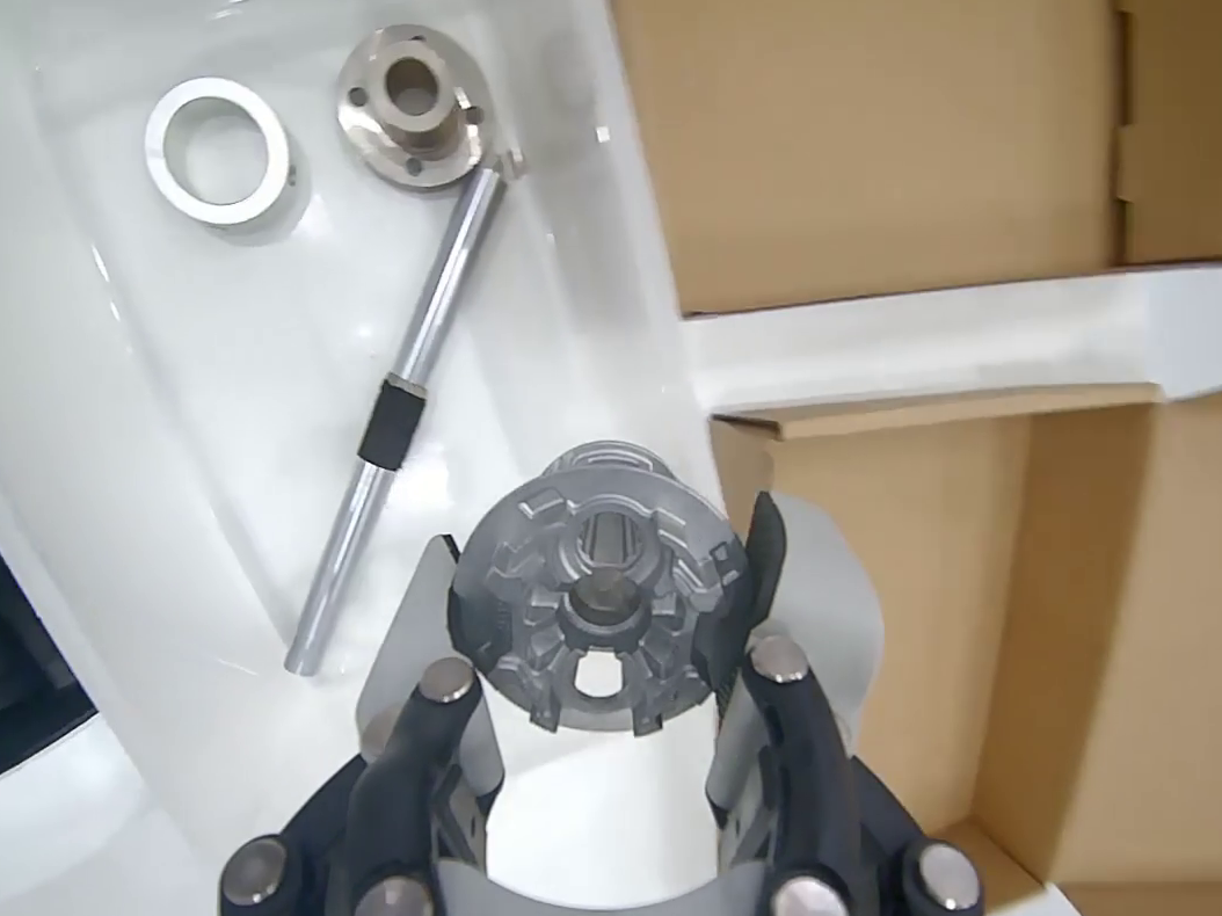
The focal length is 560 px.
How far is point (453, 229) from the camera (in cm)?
22.4
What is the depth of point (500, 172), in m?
0.23
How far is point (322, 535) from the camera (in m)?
0.25
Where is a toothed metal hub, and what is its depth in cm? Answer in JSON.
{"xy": [599, 558], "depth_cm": 10.8}
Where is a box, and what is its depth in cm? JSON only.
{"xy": [1130, 685], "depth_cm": 29.6}
